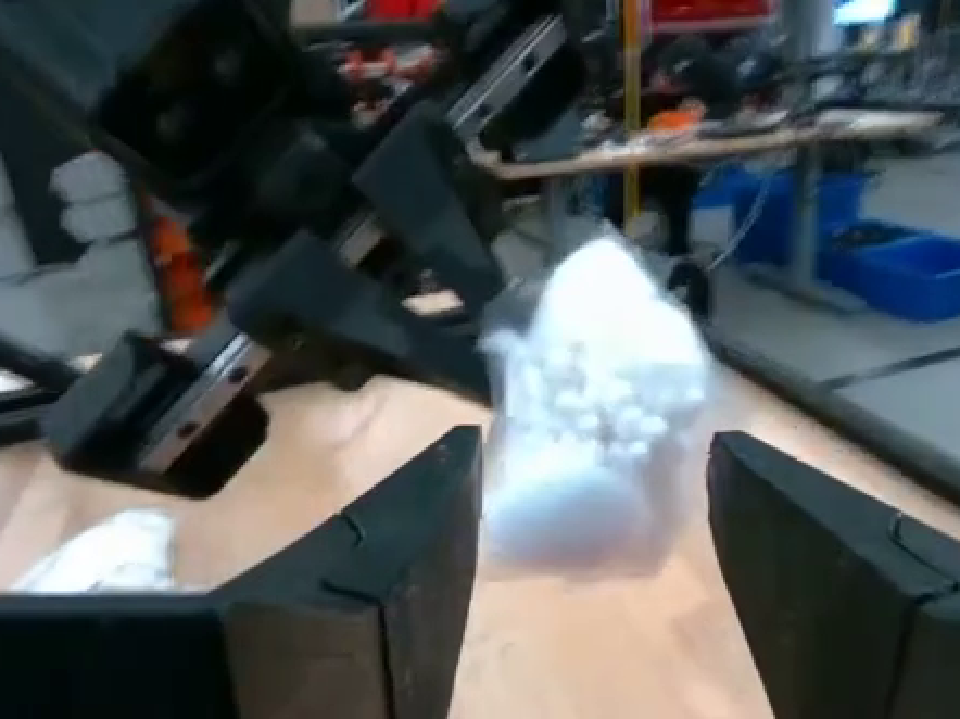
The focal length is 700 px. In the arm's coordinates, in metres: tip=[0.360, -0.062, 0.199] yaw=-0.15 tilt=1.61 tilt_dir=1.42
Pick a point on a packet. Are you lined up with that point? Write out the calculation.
Packet: at (583, 394)
Where the gripper would land if lowered vertically: below the image
Error right in the image ~ 0.000 m
Error up in the image ~ 0.024 m
Image right, in the arm's axes = (cos(yaw), sin(yaw)) = (cos(-0.15), sin(-0.15)) = (0.989, -0.149)
Image up, in the arm's axes = (-sin(yaw), cos(yaw)) = (0.149, 0.989)
Move = error right * image right + error up * image up = 0.000 * (0.989, -0.149) + 0.024 * (0.149, 0.989) = (0.004, 0.024) m
Target = tip + move = (0.360, -0.062) + (0.004, 0.024) = (0.364, -0.038) m
Length of the move = sqrt(0.004**2 + 0.024**2) = 0.024 m
Lined up (within 0.02 m)? 0.024 >= 0.02, so no
